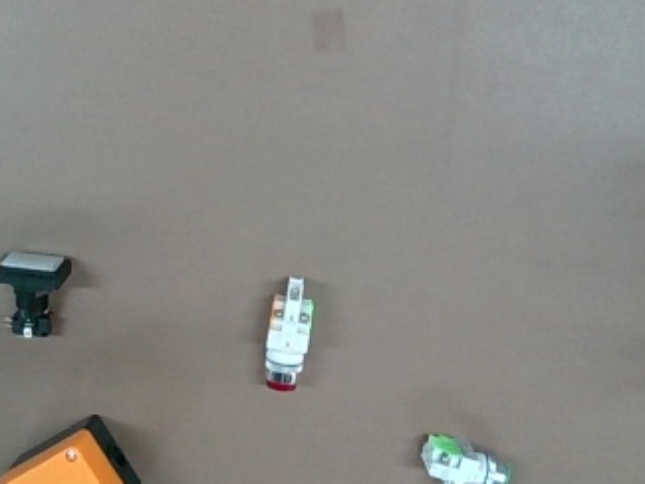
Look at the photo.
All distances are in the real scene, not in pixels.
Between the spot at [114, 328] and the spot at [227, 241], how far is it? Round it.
Roughly 4 in.
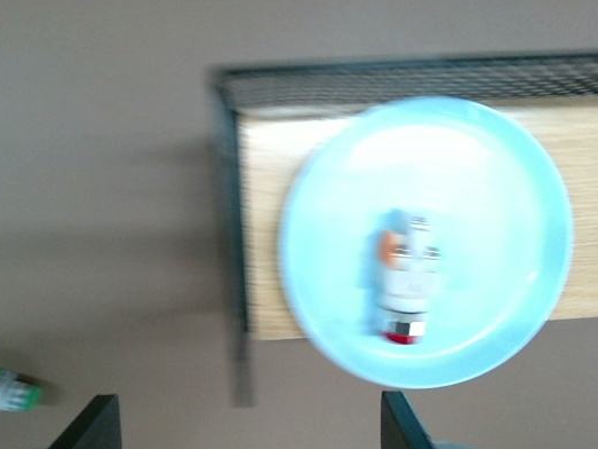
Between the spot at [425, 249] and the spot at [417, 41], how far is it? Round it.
Roughly 10 in.
